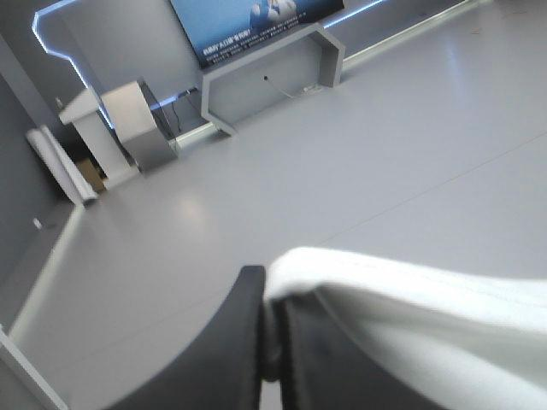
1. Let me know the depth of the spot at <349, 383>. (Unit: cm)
Approximately 6.5 cm.
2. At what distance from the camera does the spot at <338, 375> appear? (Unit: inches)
Approximately 2.7 in.
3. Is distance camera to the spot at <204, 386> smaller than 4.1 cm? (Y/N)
N.
